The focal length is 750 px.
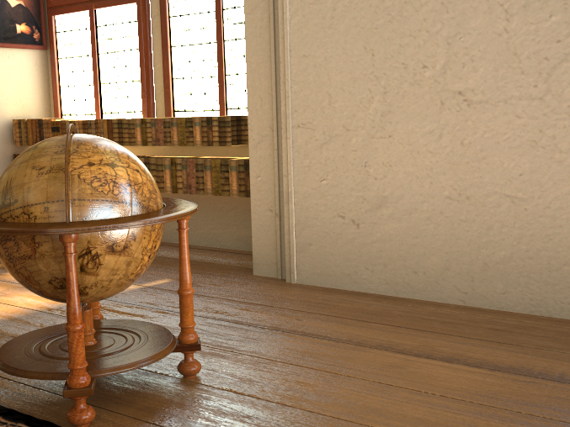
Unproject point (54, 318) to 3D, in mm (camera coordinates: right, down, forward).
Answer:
(-1709, 783, 5475)

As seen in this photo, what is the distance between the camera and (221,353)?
460cm

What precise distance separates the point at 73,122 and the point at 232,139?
2070mm

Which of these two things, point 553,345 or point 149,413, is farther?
point 553,345

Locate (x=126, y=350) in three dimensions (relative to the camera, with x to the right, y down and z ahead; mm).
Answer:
(-839, 729, 3928)

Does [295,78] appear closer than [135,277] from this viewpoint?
No

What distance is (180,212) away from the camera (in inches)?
148

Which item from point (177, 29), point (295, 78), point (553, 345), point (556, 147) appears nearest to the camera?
point (553, 345)

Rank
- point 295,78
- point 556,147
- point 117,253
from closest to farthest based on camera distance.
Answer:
point 117,253
point 556,147
point 295,78

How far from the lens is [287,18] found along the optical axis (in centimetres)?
609

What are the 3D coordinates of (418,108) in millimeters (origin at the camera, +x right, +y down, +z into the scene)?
(990, -783, 5566)

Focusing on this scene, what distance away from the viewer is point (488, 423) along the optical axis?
11.6 feet

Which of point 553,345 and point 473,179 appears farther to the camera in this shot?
point 473,179

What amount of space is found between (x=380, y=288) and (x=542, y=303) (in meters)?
1.24

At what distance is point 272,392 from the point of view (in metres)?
3.95

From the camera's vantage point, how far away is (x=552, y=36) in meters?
4.97

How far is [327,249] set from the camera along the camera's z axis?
6.18 m

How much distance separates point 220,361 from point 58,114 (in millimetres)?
5812

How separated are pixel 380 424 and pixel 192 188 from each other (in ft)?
14.1

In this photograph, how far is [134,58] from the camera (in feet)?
27.9

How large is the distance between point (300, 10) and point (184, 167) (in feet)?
7.05

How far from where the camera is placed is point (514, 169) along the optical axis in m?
5.23

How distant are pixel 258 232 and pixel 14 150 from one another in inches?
157
